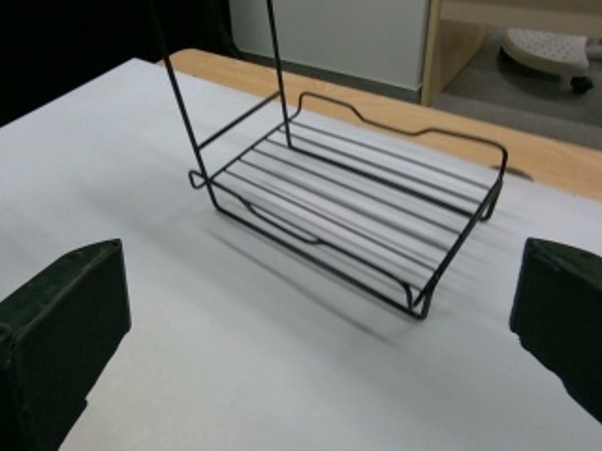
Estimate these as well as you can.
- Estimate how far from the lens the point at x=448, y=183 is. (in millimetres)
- About 359 mm.
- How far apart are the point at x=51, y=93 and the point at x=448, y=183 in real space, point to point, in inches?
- About 55.2 in.
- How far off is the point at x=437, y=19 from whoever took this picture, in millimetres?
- About 1330 mm.
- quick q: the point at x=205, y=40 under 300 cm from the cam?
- Yep.
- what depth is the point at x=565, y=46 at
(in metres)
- About 1.553 m.
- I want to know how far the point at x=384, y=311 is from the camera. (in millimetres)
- About 277 mm.
